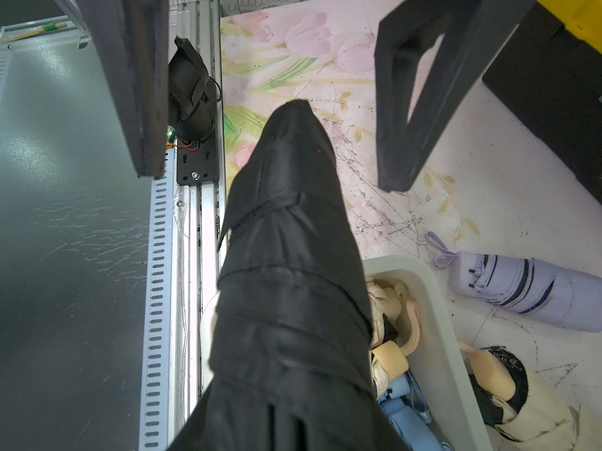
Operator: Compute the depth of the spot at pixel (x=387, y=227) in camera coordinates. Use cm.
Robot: About 39.5 cm.
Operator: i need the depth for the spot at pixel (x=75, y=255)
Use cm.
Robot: 38.9 cm.
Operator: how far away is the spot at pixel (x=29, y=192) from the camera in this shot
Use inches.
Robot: The camera is 16.5 in from the spot at pixel (x=29, y=192).
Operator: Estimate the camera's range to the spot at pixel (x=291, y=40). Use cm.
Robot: Its depth is about 49.6 cm.
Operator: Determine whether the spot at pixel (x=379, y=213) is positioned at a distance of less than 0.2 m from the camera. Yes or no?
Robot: no
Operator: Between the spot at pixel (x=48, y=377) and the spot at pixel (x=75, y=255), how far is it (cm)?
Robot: It's about 16.8 cm.
